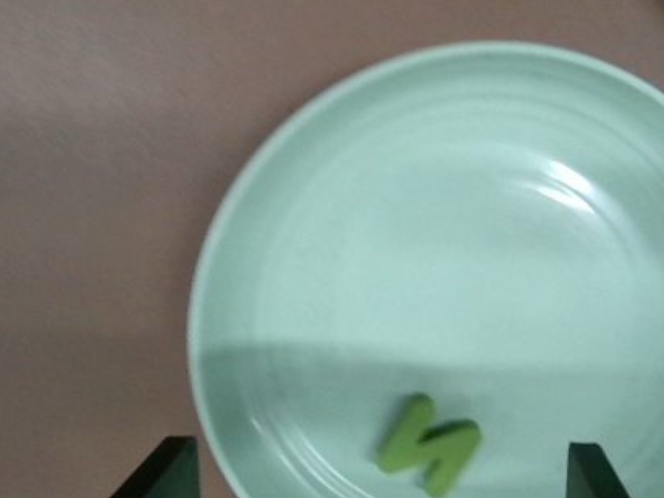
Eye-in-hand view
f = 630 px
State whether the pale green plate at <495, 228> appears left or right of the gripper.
right
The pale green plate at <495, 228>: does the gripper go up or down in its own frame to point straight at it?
up
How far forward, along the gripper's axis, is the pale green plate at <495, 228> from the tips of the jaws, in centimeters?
7
